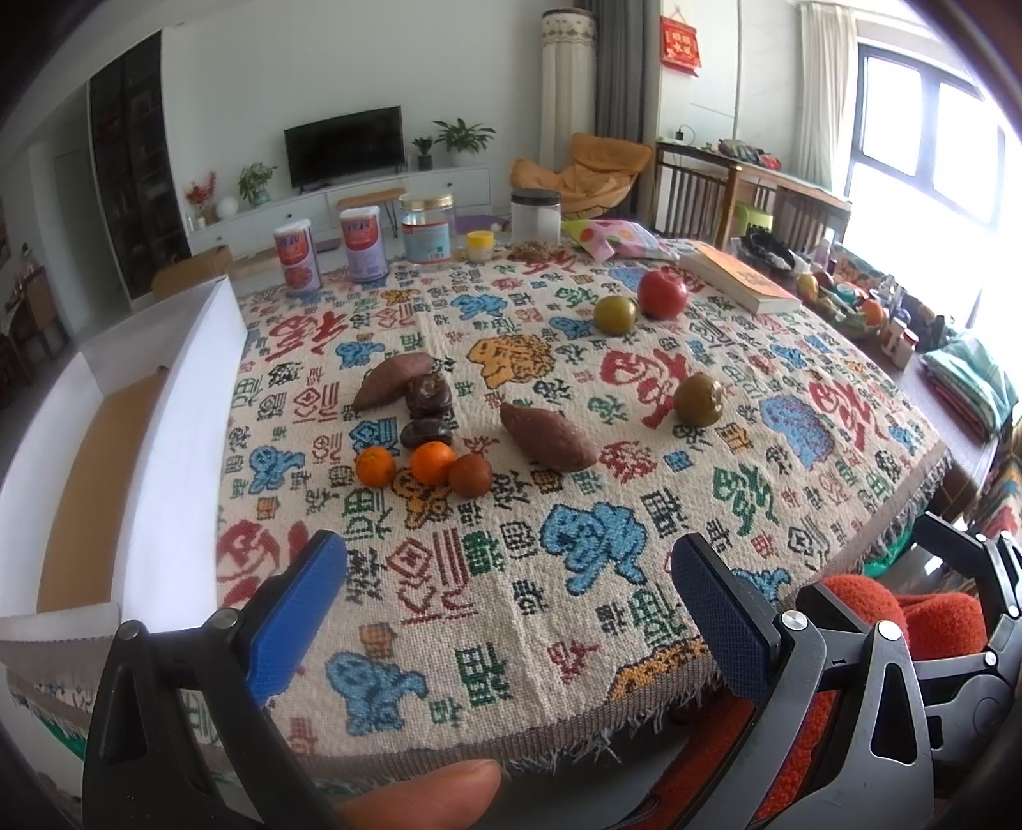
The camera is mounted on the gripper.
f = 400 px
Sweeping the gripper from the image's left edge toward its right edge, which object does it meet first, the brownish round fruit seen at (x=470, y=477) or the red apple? The brownish round fruit.
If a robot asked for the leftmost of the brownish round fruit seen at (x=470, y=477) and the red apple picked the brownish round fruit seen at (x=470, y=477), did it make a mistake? No.
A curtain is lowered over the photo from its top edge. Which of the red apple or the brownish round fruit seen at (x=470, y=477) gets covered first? The red apple.
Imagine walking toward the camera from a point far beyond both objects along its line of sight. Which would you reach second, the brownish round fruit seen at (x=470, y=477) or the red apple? The brownish round fruit.
